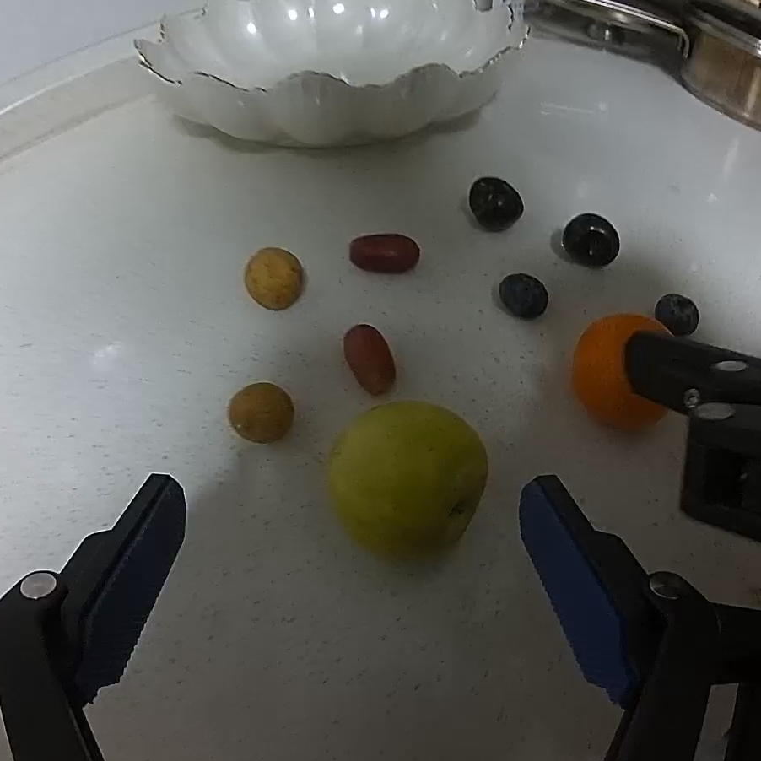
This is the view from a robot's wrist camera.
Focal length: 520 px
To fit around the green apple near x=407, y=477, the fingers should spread 5 centimeters.
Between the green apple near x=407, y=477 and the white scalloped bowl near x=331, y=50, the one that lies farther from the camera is the white scalloped bowl.
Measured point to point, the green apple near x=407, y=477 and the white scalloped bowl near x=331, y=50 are 42 centimeters apart.
